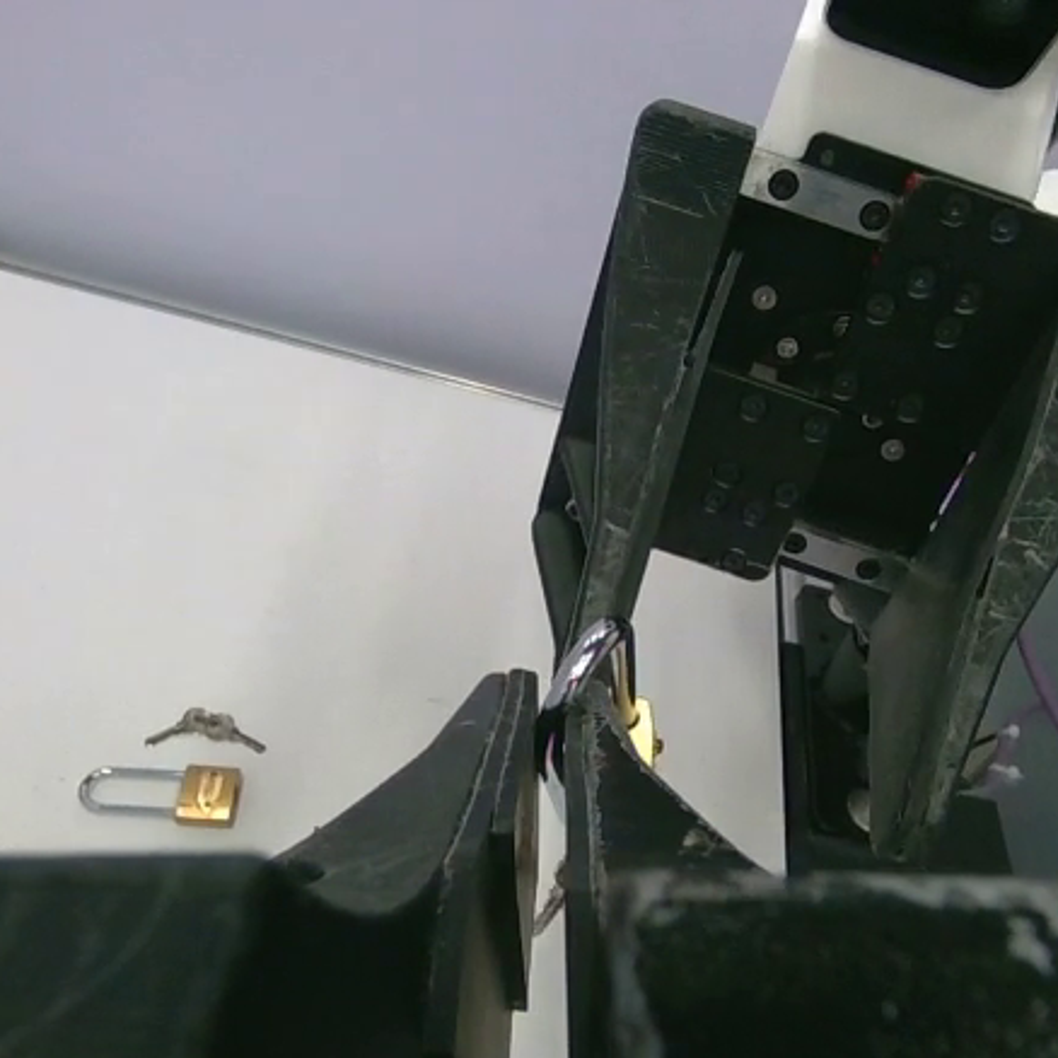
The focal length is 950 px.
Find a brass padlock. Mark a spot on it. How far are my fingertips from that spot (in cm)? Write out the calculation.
Where the fingertips would meet: pixel (554, 692), depth ≈ 15.0 cm
Brass padlock: pixel (211, 786), depth ≈ 47.0 cm
Ahead = object depth − fingertip depth = 47.0 − 15.0 = 32.0 cm
Right of the fingertips ≈ -18.1 cm
Down from the fingertips ≈ 8.2 cm
Straight-line distance = √(ahead² + right² + down²) = √(32.0² + (-18.1)² + 8.2²) = 37.7 cm
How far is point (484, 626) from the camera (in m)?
0.59
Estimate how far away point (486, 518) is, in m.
0.66
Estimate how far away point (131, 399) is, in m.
0.66
